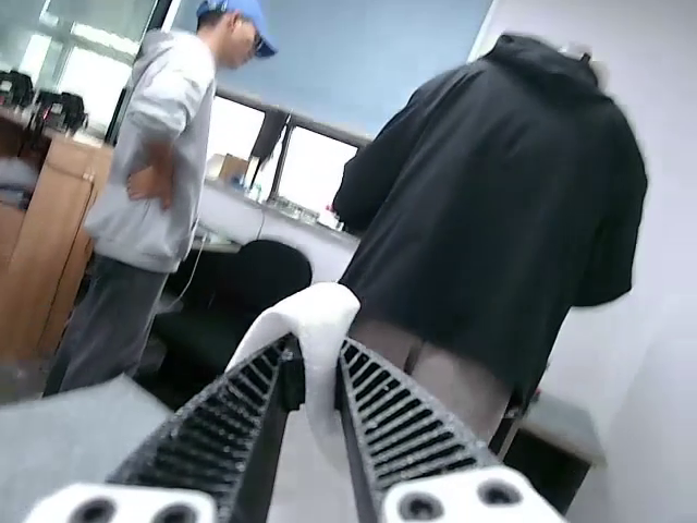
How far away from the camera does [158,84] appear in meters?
1.010

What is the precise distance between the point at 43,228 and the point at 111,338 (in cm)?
70.4

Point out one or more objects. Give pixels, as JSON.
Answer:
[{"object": "white shirt", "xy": [310, 316]}]

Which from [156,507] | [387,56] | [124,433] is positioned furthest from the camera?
[387,56]

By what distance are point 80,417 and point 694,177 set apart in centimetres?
171.4

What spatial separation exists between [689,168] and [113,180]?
1632 mm

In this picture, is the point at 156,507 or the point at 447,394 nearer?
the point at 156,507

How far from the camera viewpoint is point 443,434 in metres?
0.090

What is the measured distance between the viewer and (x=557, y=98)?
76.9 centimetres

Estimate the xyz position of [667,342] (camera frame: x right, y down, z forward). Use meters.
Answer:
(0.992, 0.264, 1.487)

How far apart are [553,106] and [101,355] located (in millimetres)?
1115

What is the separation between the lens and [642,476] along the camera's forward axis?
145.9 centimetres

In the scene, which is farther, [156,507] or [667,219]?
[667,219]

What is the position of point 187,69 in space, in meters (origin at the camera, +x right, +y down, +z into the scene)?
(-0.316, -0.396, 1.064)

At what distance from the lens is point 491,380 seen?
2.460 ft

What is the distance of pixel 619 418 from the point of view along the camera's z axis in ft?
4.946

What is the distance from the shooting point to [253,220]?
1.892 meters

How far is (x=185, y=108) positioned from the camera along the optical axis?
1039mm
